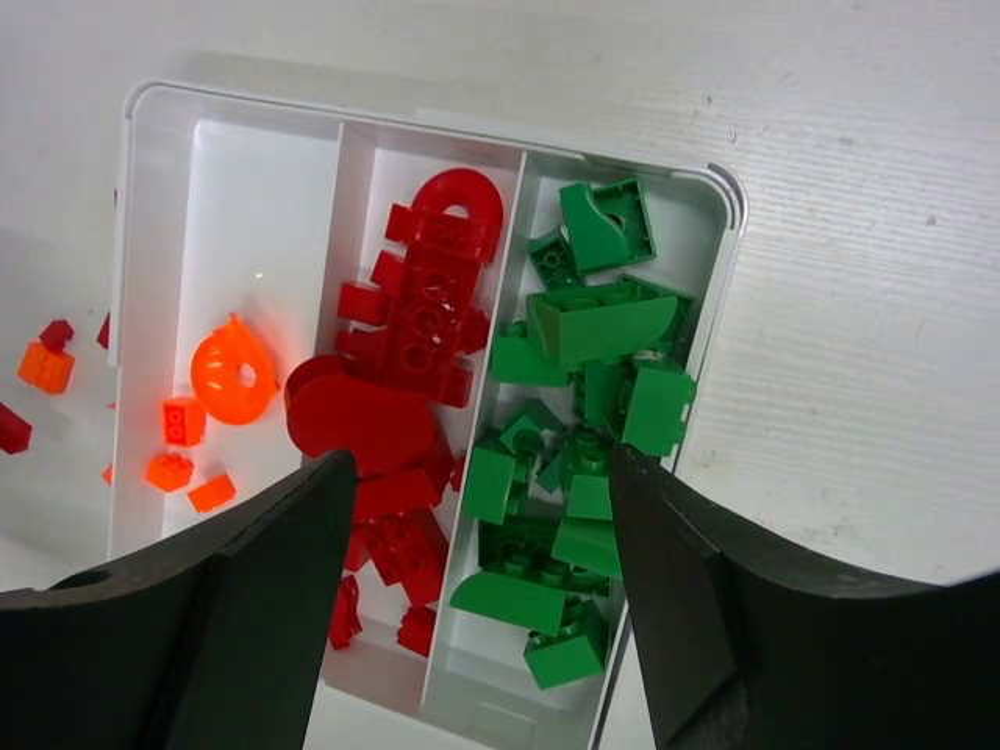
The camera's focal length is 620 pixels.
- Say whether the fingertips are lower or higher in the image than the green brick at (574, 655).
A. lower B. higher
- B
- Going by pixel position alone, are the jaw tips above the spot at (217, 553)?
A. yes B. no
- A
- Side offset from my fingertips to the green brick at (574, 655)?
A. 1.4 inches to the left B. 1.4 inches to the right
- B
